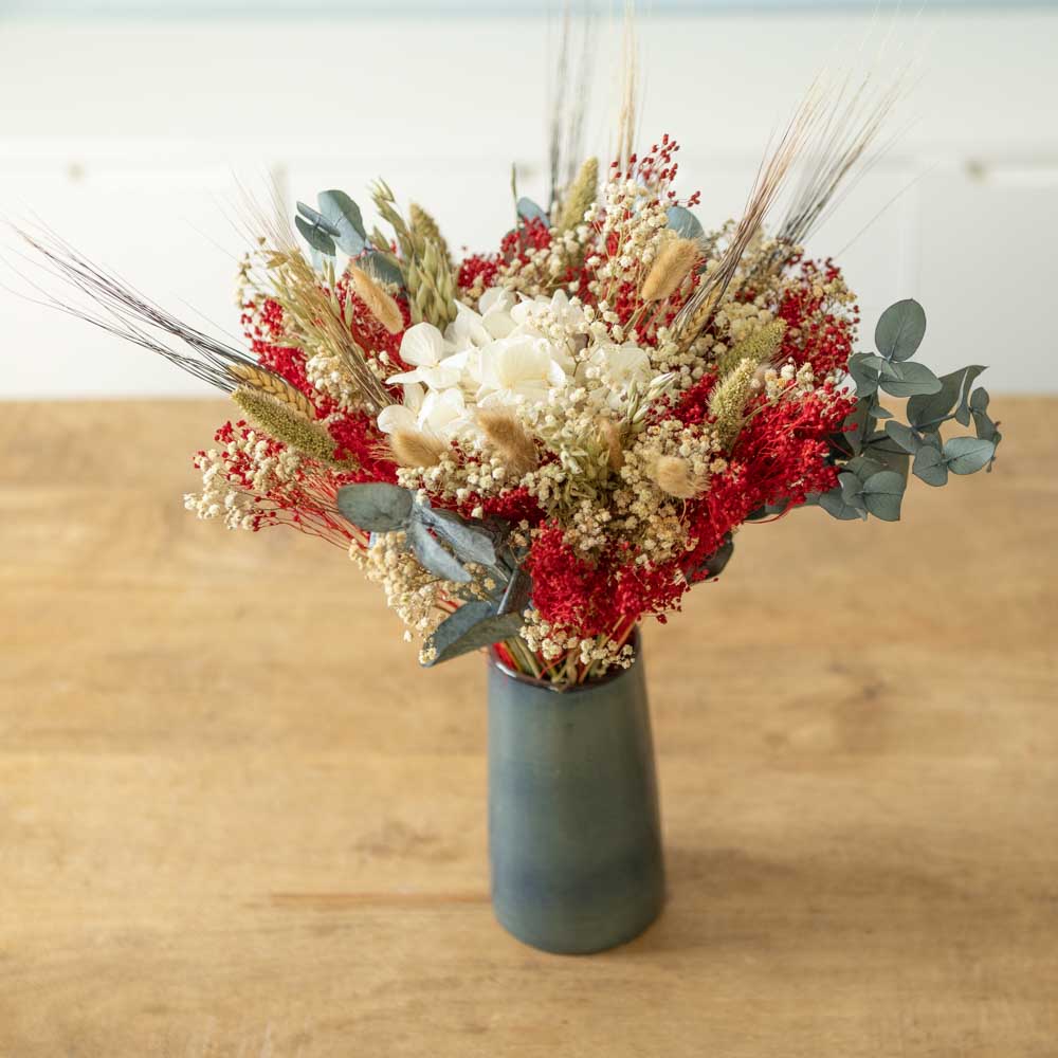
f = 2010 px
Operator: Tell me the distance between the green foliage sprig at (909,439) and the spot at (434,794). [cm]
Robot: Around 43.7 centimetres
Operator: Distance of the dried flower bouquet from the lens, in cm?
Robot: Around 87.8 centimetres
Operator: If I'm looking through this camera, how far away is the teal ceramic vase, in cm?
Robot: Around 106.6 centimetres
